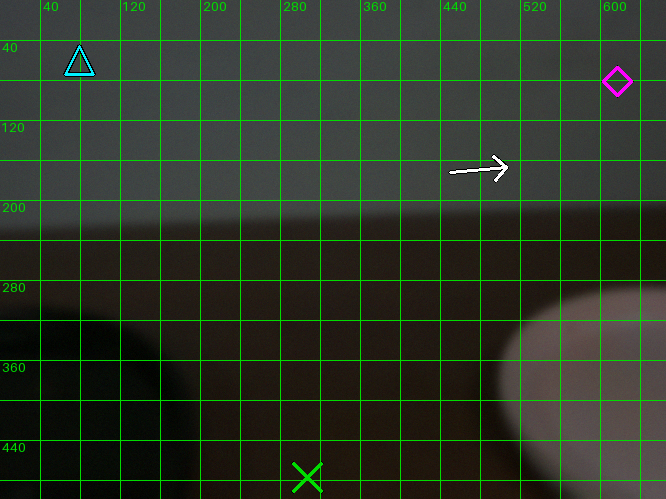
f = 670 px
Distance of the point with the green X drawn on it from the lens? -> Somewhere near 33.7 cm.
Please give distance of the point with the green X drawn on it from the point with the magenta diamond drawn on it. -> roughly 41.8 cm
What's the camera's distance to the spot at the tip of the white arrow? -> About 59.7 cm from the camera.
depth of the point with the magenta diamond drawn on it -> I'd estimate 55.0 cm.
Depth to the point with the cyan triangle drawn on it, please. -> Roughly 60.9 cm.
